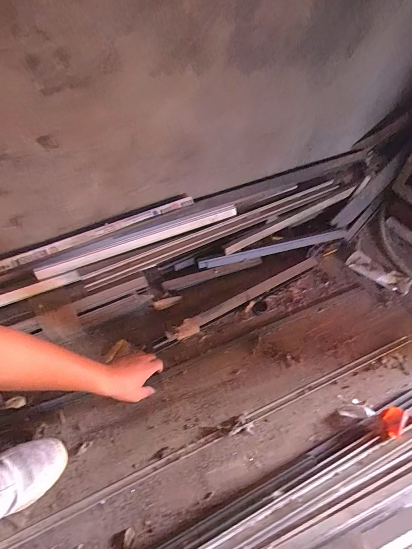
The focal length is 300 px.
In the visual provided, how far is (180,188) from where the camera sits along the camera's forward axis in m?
0.74

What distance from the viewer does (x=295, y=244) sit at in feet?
2.90

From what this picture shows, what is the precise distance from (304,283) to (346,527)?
551 millimetres

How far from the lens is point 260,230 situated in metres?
0.85

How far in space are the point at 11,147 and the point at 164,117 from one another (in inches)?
10.72

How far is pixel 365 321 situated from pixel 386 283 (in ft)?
0.52

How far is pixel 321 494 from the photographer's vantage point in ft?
1.69

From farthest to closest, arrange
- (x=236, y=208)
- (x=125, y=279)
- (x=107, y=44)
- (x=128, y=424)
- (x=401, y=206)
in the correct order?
(x=401, y=206) > (x=236, y=208) > (x=125, y=279) > (x=128, y=424) > (x=107, y=44)

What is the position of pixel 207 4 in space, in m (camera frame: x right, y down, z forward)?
(0.005, -0.435, 0.515)

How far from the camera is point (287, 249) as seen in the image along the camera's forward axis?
2.882 feet

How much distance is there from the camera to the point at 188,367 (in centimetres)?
69.0

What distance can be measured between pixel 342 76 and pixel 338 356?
677 millimetres

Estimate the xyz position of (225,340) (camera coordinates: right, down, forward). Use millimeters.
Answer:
(52, 172, 733)

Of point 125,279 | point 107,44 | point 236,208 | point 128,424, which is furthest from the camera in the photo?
point 236,208

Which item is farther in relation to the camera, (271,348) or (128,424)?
(271,348)

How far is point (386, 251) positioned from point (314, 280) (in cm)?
27.9

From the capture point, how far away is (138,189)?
2.290 ft

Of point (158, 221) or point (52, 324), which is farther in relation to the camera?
point (158, 221)

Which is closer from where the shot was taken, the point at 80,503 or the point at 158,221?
the point at 80,503

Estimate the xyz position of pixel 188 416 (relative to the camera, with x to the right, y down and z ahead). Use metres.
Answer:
(-0.035, 0.312, 0.623)

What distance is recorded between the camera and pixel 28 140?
53.4 centimetres

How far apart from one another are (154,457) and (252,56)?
2.688 ft

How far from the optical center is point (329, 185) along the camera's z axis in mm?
926
